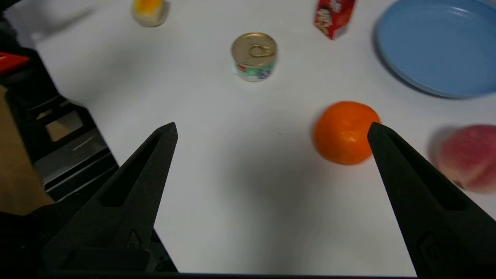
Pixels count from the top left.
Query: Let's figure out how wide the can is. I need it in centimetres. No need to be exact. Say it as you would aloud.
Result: six centimetres
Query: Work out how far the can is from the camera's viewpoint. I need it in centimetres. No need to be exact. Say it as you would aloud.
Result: thirty-five centimetres
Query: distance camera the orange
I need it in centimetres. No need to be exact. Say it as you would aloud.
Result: twenty-six centimetres
